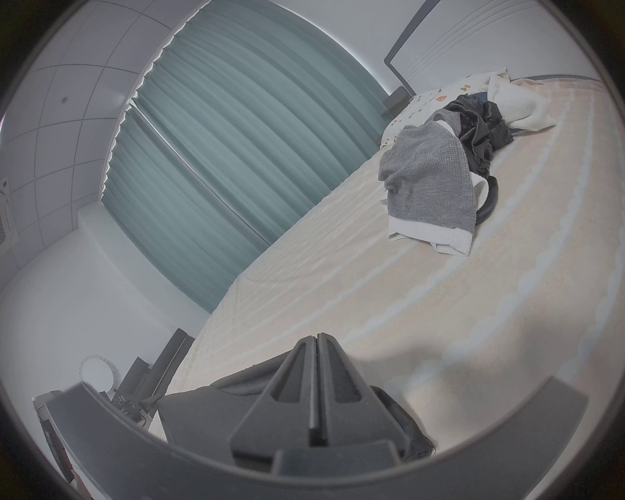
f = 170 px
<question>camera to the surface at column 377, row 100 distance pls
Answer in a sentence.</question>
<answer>It's 105 cm away.</answer>
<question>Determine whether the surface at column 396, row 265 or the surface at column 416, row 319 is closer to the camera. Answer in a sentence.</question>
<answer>That would be the surface at column 416, row 319.</answer>
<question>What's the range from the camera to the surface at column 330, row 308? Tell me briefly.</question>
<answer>Estimated at 26 cm.</answer>
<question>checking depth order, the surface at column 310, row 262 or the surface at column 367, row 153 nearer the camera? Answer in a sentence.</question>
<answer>The surface at column 310, row 262 is closer to the camera.</answer>
